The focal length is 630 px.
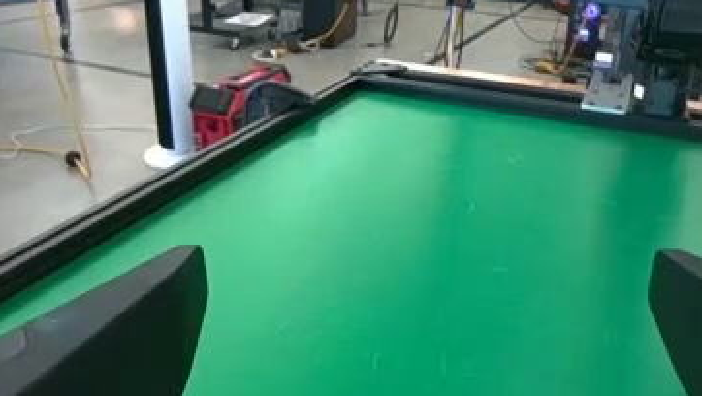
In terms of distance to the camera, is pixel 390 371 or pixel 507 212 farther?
pixel 507 212

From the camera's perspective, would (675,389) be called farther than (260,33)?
No

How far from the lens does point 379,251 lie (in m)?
0.450

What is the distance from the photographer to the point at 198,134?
2.276 meters

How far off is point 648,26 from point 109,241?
0.573 metres

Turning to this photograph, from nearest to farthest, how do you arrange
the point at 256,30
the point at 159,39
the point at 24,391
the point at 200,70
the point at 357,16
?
the point at 24,391 < the point at 159,39 < the point at 200,70 < the point at 256,30 < the point at 357,16

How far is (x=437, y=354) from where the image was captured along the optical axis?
1.158 feet

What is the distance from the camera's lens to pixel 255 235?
0.467m

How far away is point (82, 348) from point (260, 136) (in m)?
0.557

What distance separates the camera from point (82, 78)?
11.056 feet

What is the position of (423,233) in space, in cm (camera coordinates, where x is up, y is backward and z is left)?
(-2.7, -47.5, -5.5)

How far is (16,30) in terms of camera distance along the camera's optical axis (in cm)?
424.6

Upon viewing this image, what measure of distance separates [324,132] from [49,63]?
343.7 cm

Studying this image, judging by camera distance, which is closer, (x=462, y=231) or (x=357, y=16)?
(x=462, y=231)

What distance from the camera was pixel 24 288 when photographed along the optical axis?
1.298 feet

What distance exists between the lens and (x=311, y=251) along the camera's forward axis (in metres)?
0.449

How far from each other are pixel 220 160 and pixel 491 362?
316mm

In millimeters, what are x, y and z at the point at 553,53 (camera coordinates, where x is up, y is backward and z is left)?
(894, -3797, -1255)

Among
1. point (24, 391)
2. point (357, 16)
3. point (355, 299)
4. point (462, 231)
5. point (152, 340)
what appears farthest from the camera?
point (357, 16)

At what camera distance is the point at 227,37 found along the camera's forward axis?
3756 mm

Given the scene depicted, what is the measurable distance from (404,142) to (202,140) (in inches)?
68.76

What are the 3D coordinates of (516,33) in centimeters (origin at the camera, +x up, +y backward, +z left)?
(113.0, -423.6, -114.5)

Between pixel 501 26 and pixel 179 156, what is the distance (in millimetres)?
2758
